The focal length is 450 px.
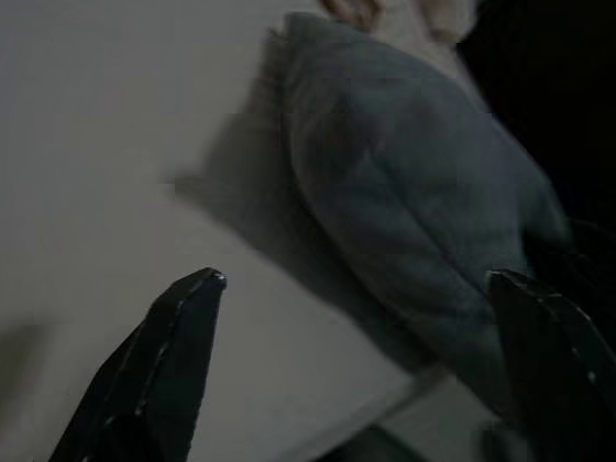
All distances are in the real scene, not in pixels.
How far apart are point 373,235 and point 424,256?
29 mm

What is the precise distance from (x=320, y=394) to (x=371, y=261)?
0.077 metres

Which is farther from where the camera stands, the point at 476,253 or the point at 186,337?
the point at 476,253

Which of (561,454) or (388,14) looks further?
(388,14)

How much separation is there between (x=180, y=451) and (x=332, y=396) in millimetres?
175

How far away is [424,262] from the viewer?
23.2 centimetres

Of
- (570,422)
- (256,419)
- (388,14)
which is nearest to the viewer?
(570,422)

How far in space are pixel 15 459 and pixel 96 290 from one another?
6.5 cm

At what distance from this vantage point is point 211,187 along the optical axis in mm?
263

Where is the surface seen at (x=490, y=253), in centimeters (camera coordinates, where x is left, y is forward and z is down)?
(-9.2, 22.5, 1.1)

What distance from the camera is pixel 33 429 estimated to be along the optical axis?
0.517 feet

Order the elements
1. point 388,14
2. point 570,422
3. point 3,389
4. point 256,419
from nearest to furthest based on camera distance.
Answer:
point 570,422
point 3,389
point 256,419
point 388,14

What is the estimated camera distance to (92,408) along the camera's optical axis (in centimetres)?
6.8

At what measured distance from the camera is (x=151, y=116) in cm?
26.1

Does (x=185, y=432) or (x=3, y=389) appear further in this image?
(x=3, y=389)

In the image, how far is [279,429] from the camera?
0.218m

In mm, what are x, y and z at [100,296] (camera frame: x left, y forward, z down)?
(87, 192, 28)

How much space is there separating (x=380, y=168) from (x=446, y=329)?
0.300 ft

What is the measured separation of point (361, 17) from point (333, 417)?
1.611 ft

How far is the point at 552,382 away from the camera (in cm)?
8.0

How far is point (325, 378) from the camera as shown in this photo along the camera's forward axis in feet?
0.815

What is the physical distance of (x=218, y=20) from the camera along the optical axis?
1.170 feet

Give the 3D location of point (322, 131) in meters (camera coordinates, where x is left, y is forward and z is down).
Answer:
(-0.008, 0.225, -0.049)
